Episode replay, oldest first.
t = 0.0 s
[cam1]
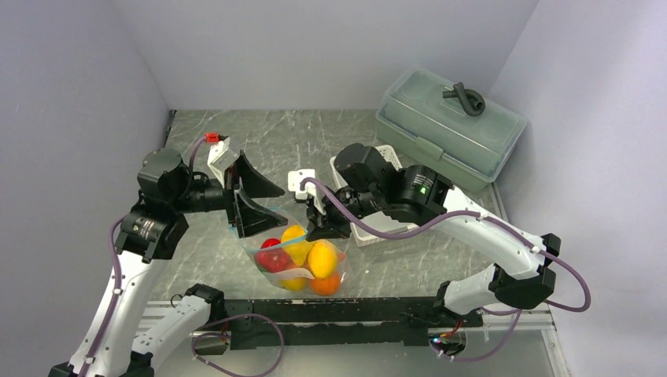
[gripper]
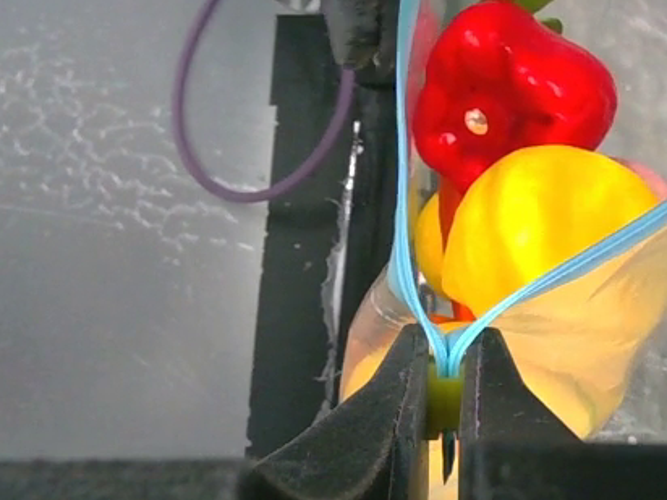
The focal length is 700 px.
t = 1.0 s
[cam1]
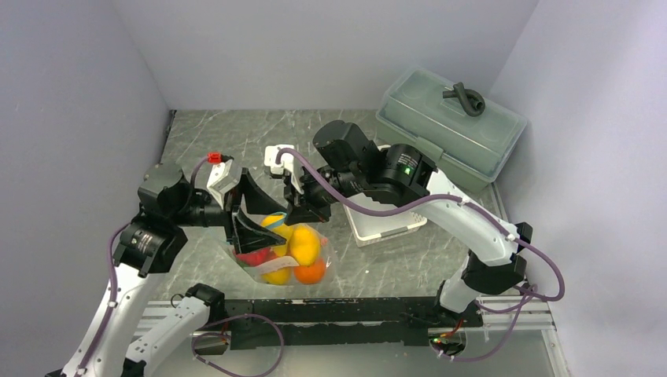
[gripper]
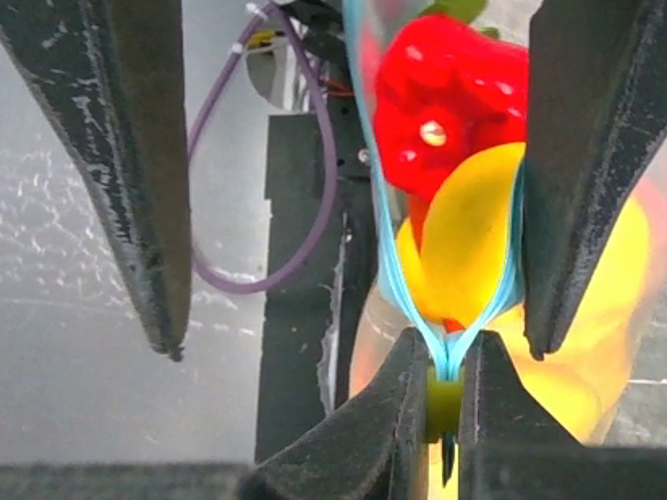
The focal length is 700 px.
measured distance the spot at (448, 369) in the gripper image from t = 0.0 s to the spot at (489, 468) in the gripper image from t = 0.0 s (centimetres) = 8.6
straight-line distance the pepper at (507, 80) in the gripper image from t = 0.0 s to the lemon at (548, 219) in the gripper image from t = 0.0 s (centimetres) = 5.4
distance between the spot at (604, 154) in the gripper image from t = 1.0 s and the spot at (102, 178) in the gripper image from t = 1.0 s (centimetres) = 7.7
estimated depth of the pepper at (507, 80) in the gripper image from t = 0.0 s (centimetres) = 21.7
